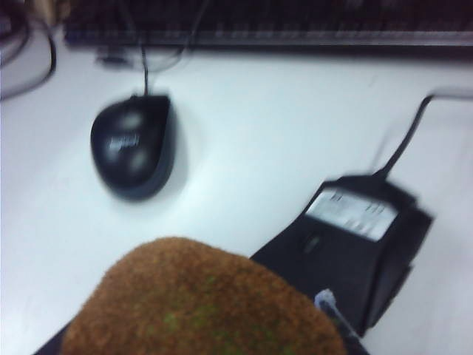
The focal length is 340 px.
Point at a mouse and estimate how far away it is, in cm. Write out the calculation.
Location: (131, 134)
Endpoints: (91, 147), (173, 147)
Size in pixels = 173 - 91 = 82 px
True size ~ 5.8 cm
Distance = focal length * true size / size in pixels = 340 * 5.8 / 82 = 24.0 cm
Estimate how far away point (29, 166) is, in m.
0.283
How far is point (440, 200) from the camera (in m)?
0.222
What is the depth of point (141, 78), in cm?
34.1
